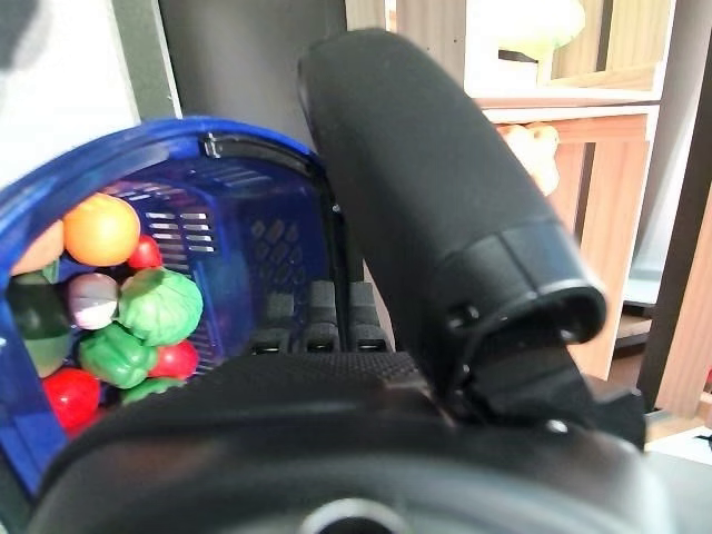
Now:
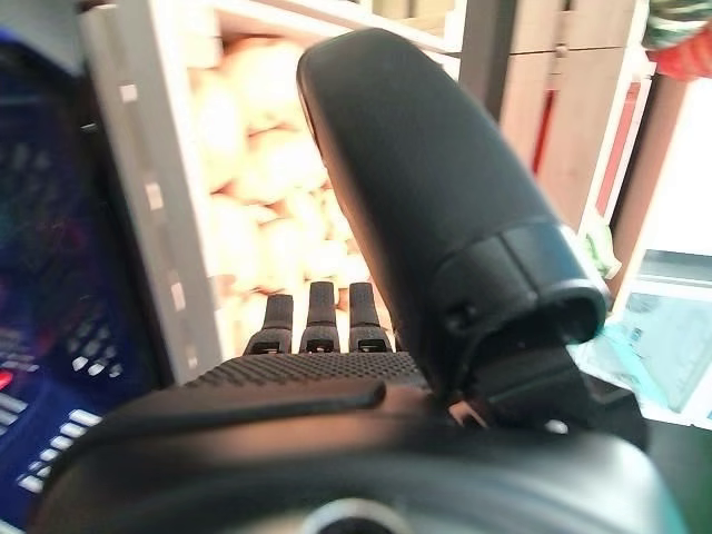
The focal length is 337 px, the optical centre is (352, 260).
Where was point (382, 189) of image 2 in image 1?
on the gripper
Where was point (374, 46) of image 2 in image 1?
on the gripper
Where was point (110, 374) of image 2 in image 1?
hidden
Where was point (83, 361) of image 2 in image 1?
hidden
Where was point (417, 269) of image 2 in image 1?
on the gripper
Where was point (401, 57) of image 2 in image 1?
on the gripper
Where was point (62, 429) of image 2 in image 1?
hidden
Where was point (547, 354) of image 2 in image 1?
on the gripper
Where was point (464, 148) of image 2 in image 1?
on the gripper
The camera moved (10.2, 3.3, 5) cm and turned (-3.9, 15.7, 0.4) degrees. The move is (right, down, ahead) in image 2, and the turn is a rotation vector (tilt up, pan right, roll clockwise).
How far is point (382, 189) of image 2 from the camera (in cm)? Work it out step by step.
In image 1: it moves with the camera, so can't triangulate
Depth ≈ 6.4 cm
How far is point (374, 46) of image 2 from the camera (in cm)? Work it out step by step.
In image 1: it moves with the camera, so can't triangulate
Depth ≈ 7.7 cm
